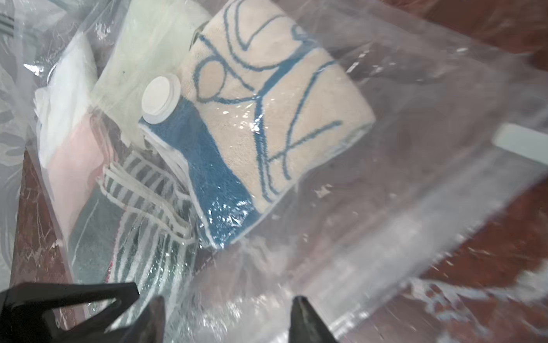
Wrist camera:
The real-world distance between the point at (158, 126) and the round white valve cap near (160, 99) is approximately 2.6 cm.
The real-world distance between the point at (402, 220) and the point at (452, 145) is approximately 6.0 cm.
The real-world distance between the point at (185, 87) and the point at (160, 108) is approximately 3.3 cm.
The real-world distance between the point at (321, 24) and the point at (146, 296) is approximately 34.1 cm.
Of the two, the point at (402, 220) and the point at (185, 87), the farther is the point at (185, 87).
